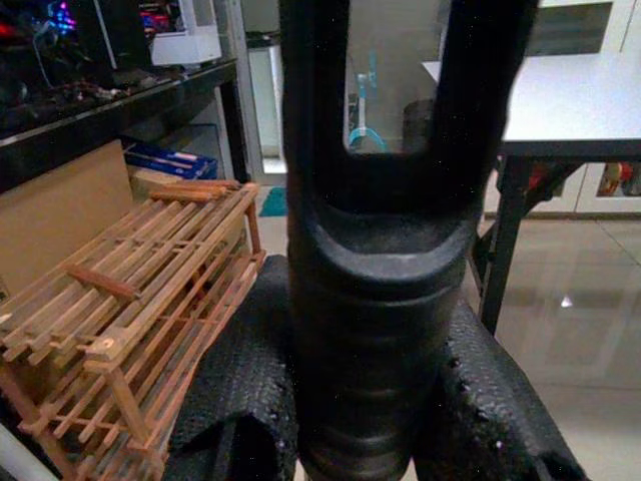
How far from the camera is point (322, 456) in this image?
68 millimetres

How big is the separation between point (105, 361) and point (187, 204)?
503 millimetres

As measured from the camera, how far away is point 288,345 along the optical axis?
0.063 m

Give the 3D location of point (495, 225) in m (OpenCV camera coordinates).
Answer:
(0.266, -0.018, 0.603)

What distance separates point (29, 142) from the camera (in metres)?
0.715

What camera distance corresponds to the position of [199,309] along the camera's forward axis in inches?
37.72

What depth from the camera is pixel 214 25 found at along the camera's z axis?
1.425m

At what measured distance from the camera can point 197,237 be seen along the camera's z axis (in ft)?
2.700

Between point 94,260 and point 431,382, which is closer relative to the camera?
point 431,382

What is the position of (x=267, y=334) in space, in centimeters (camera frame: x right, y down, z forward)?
(-0.8, 1.5, 6.3)

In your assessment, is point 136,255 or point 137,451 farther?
point 136,255

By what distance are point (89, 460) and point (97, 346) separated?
0.410 m

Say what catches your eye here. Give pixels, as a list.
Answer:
- black grip [376, 302]

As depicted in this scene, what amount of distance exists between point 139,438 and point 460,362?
71.6cm

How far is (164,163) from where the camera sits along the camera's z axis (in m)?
1.183

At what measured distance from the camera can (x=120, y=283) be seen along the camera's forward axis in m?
0.657

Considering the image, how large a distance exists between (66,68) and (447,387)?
45.77 inches

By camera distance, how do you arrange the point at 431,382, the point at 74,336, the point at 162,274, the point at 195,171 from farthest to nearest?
the point at 195,171 > the point at 162,274 > the point at 74,336 > the point at 431,382
